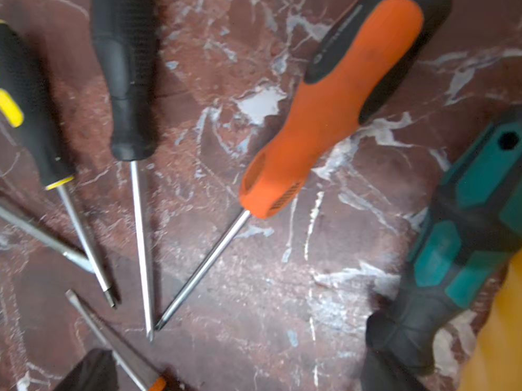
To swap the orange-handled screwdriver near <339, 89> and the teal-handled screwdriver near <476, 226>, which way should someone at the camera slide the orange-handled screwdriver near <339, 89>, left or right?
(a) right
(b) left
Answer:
a
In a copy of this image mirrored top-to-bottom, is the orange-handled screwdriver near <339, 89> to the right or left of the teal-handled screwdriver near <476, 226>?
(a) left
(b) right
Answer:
a
